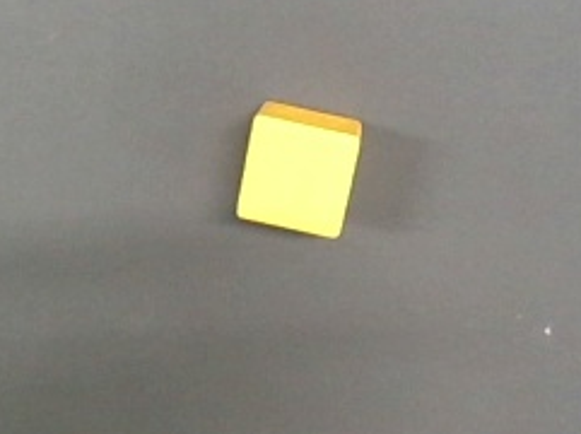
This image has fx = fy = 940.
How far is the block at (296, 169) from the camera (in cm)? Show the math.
Physical span ≈ 5.3 cm
Opposite edges: (242, 158), (355, 181)
Span in the image = √((355 - 242)² + (181 - 158)²) = 115 px
Depth = focal length × physical span / span in the image = 940 × 5.3 / 115 = 43.3 cm
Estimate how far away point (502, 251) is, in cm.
49.1
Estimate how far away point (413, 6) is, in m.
0.46
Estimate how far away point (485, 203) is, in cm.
48.5
